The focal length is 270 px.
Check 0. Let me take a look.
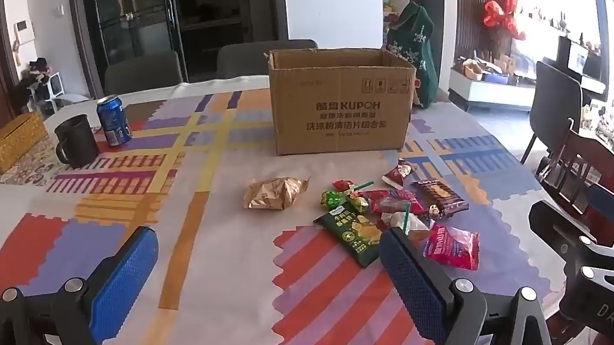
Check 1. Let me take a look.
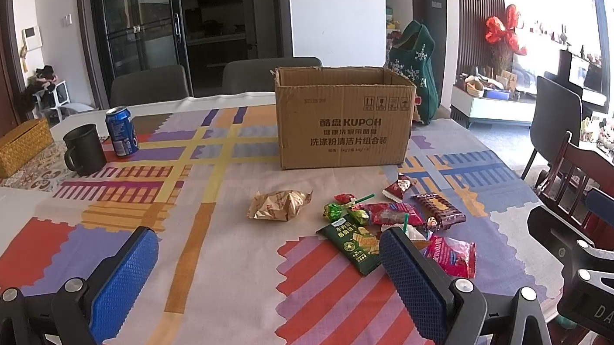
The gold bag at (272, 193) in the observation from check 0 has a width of 0.04 meters.
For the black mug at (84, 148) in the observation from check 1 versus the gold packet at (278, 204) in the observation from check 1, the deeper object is the black mug.
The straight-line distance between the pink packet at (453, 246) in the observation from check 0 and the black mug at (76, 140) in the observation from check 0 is 0.66 meters.
